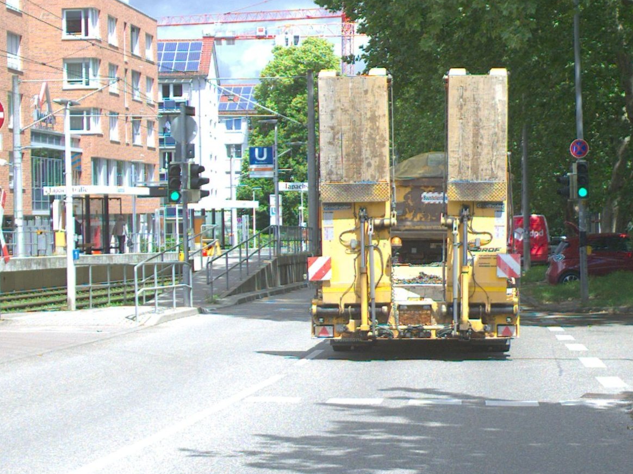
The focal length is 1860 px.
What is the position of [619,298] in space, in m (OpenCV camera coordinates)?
(6.37, 1.30, 39.03)

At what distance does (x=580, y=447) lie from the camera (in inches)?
539

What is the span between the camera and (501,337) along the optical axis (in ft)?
72.7

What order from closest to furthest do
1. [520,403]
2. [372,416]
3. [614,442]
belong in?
1. [614,442]
2. [372,416]
3. [520,403]

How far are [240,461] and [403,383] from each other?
23.6ft

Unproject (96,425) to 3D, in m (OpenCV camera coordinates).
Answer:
(-1.79, 1.52, 15.19)

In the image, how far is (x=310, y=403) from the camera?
17.1m

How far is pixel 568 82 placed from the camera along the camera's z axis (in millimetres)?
49890

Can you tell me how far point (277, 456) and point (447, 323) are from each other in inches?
375

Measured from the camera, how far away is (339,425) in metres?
15.5

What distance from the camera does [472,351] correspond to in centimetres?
2512

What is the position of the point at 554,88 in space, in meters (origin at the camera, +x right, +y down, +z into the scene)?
(6.48, -4.02, 50.48)

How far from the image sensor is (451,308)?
22228 millimetres

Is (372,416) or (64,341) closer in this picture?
(372,416)

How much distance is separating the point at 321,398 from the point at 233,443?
3918 mm

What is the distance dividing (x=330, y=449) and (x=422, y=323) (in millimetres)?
9002

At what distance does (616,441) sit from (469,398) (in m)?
4.03

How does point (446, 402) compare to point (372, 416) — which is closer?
point (372, 416)

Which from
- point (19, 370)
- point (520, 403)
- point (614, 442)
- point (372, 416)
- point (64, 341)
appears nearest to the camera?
point (614, 442)

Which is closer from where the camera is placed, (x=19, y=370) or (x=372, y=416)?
(x=372, y=416)

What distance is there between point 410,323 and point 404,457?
954cm

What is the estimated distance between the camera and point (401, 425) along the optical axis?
15.3 m

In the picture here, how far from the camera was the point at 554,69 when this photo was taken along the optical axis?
5404 centimetres
